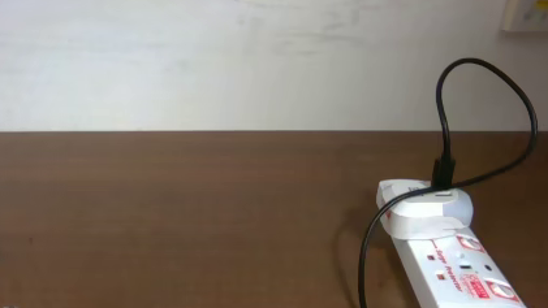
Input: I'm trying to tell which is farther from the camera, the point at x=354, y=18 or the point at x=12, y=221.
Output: the point at x=354, y=18
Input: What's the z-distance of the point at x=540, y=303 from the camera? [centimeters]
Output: 34.1 centimeters
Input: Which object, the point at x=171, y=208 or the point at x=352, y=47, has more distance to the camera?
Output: the point at x=352, y=47
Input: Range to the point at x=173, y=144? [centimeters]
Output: 58.1 centimeters
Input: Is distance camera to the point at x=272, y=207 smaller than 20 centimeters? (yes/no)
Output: no
